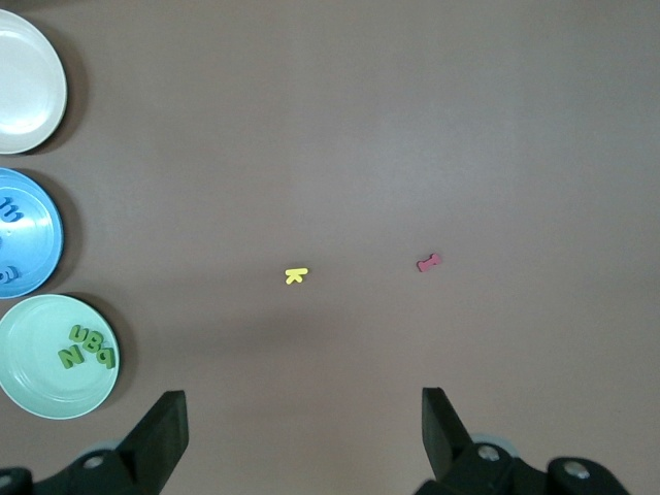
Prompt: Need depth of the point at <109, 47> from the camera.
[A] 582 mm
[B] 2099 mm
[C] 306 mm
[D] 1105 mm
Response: [A] 582 mm

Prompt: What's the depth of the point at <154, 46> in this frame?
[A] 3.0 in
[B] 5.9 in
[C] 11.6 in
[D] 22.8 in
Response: [D] 22.8 in

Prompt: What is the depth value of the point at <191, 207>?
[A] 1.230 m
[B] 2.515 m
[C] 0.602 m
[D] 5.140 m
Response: [C] 0.602 m

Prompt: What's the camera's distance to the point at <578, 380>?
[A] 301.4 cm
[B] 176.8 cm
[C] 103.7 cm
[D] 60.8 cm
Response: [D] 60.8 cm

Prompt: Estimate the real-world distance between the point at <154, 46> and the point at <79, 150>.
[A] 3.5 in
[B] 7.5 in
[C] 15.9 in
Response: [B] 7.5 in

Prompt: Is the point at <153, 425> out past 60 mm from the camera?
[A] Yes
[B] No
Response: [A] Yes

